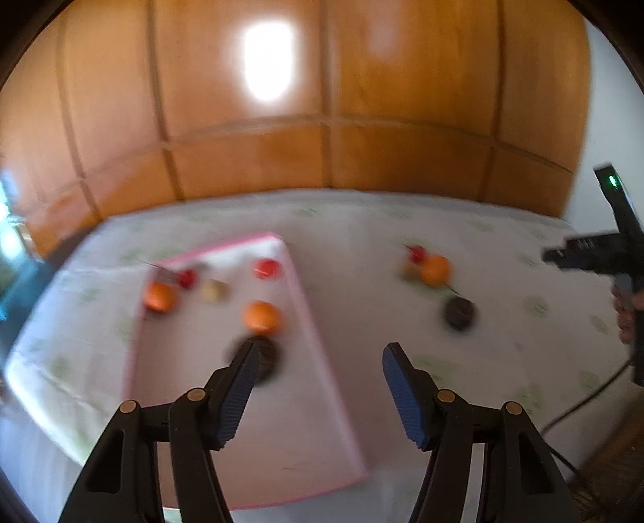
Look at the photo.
the point at (482, 386) range from camera = 19 cm
camera-to-point at (129, 250) distance = 38 cm
line length the point at (129, 250) to the point at (372, 387) = 48 cm
sensor-to-point at (161, 171) distance = 47 cm
the point at (221, 185) depth value = 51 cm
measured depth of the point at (199, 287) = 29 cm
the point at (313, 219) depth value = 41 cm
